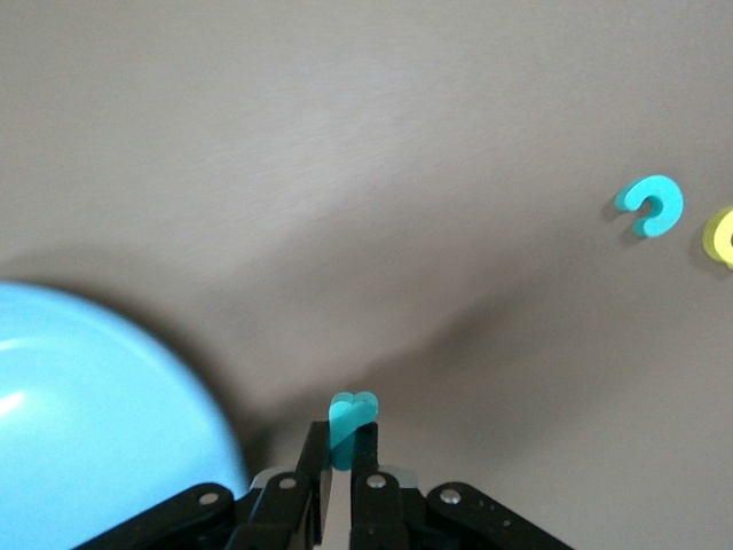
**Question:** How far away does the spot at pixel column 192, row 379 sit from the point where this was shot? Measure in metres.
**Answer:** 0.177 metres

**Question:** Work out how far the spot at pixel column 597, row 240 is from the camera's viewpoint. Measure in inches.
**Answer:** 7.4 inches

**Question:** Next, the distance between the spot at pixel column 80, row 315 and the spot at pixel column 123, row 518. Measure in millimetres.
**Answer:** 98 millimetres

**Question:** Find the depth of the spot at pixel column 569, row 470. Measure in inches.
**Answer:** 8.1 inches

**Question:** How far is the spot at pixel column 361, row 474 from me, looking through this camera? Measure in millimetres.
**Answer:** 123 millimetres

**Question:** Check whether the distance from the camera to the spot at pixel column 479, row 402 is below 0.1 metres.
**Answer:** no

